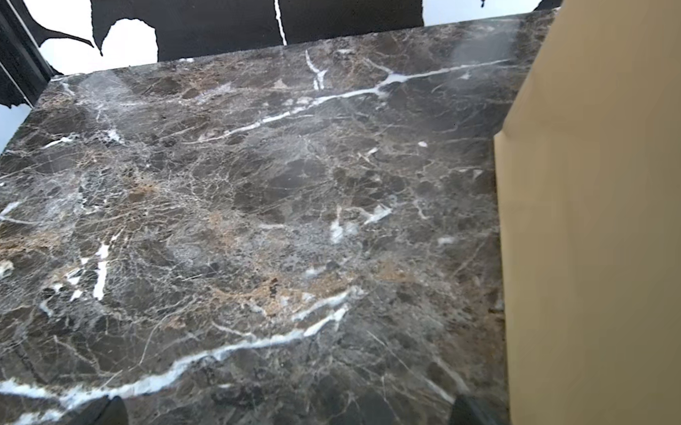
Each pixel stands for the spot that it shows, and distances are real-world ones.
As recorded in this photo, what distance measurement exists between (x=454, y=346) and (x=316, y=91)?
0.729 feet

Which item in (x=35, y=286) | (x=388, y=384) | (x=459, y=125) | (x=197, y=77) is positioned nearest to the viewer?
(x=388, y=384)

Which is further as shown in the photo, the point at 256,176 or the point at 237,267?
the point at 256,176

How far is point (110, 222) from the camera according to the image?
0.214 meters

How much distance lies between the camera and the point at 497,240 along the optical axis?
207 millimetres

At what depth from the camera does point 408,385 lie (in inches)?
6.21

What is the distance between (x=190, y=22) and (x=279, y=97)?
162 millimetres

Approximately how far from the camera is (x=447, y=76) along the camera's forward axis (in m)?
0.311

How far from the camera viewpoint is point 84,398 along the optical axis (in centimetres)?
14.7

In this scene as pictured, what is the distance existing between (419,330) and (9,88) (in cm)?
48.5

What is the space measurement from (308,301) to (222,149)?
0.144 m

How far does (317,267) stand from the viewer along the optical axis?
0.638 ft

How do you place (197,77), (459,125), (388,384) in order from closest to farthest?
(388,384)
(459,125)
(197,77)

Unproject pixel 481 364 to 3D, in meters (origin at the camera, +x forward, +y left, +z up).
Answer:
(0.165, -0.063, -0.065)

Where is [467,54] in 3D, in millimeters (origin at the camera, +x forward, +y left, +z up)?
(333, -113, 135)

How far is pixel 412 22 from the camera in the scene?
1.318ft

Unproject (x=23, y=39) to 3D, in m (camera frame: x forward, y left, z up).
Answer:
(0.334, 0.357, 0.184)

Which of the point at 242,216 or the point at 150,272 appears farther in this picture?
the point at 242,216

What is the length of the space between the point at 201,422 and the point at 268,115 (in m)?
0.220

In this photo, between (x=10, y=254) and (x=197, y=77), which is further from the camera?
(x=197, y=77)

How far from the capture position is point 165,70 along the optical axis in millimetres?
337

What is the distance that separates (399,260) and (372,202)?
4.3cm

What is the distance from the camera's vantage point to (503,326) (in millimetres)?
176
